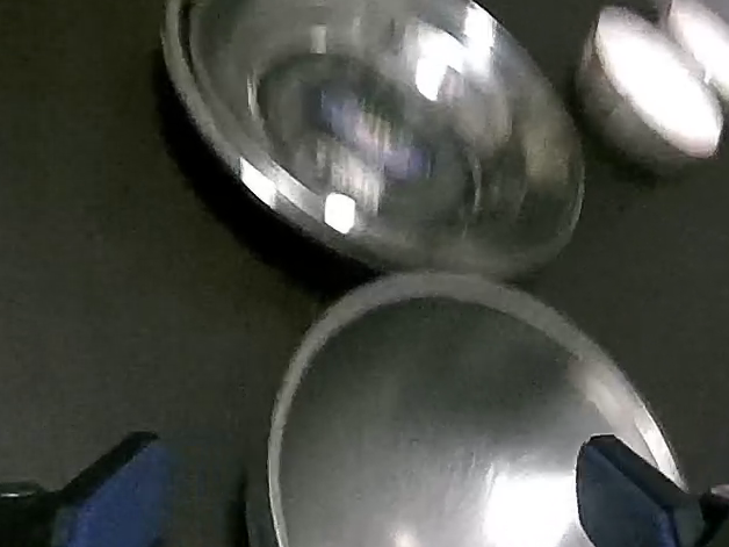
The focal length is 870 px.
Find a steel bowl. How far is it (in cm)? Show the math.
Location: (360, 94)
Edges: (169, 1), (576, 215)
Span in pixels = √((576 - 169)² + (215 - 1)²) = 460 px
Physical span ≈ 16.0 cm
Distance from the camera = focal length × physical span / span in pixels = 870 × 16.0 / 460 = 30.3 cm
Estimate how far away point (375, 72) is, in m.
0.335
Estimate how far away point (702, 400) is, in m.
0.345
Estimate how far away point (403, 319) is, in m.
0.209
